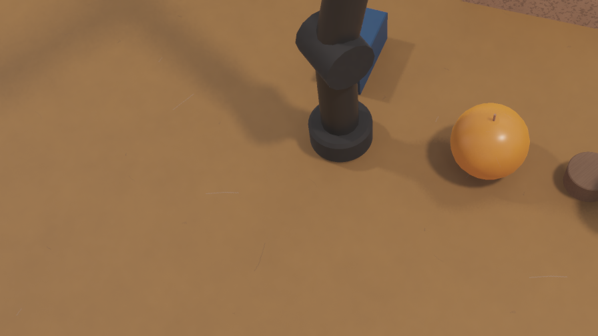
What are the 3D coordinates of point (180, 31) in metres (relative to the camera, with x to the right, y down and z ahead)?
(-0.159, -0.183, 1.028)

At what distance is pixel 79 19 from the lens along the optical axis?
1058mm

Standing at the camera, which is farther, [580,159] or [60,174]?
[60,174]

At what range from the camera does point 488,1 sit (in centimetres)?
99.5

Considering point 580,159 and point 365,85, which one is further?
point 365,85

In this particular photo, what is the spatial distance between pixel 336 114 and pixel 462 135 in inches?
5.38

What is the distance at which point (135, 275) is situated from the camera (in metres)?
0.836

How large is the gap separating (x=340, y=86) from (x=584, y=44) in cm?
36.7

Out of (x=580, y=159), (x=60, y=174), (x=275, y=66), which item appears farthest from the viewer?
(x=275, y=66)

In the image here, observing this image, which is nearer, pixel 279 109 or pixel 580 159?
pixel 580 159

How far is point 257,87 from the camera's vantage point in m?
0.964

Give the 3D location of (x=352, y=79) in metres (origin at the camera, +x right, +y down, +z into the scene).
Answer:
(0.055, -0.090, 0.780)

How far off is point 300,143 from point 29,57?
400 millimetres

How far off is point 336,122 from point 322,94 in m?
0.044

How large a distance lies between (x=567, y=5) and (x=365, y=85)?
270 mm

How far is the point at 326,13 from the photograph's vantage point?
0.728 meters

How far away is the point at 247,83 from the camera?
0.969m

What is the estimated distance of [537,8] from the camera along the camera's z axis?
97.4 cm

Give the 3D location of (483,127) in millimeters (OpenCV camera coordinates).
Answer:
(194, -42, 808)

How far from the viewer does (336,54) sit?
29.23 inches

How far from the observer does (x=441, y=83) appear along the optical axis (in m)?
0.941

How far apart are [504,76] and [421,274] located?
28.7 cm

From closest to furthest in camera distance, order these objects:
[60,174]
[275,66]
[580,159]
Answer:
[580,159] < [60,174] < [275,66]
